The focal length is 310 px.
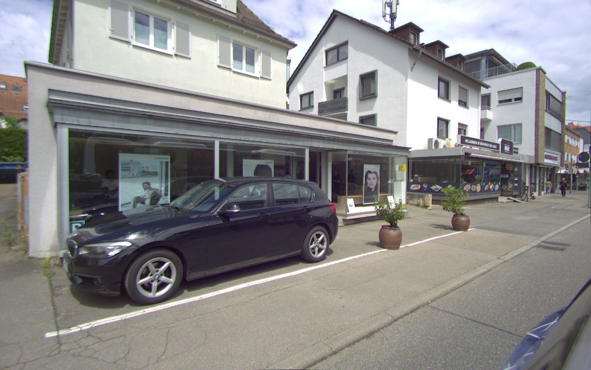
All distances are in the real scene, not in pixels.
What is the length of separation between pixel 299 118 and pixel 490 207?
41.7ft

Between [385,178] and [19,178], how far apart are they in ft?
35.5

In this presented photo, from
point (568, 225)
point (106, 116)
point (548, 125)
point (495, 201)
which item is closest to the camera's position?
point (106, 116)

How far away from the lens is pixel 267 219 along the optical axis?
15.0 ft

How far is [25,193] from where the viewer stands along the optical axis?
5.28 meters

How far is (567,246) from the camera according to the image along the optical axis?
23.2ft

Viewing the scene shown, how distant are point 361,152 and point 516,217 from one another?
22.1ft

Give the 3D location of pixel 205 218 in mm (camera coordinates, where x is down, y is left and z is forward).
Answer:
(470, 1138, 4042)

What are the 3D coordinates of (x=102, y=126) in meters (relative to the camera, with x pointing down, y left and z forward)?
(-0.87, 3.13, 5.06)

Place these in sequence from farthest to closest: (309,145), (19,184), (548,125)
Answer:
(548,125) > (309,145) > (19,184)

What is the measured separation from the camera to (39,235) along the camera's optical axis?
506 centimetres

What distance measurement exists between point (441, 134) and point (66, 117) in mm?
21598

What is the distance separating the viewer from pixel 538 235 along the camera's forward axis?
8.23m

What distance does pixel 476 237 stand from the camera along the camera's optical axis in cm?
781

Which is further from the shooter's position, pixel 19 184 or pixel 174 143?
pixel 174 143

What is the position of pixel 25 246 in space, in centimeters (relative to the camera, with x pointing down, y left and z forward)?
(108, 460, 527)

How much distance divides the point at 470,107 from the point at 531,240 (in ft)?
64.1

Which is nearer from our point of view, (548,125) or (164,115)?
(164,115)

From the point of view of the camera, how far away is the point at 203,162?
12794 mm

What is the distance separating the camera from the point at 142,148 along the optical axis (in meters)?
11.2

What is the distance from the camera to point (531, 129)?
2679cm

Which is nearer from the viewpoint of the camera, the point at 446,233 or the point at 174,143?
the point at 446,233

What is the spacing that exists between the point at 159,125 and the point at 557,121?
39.3 meters
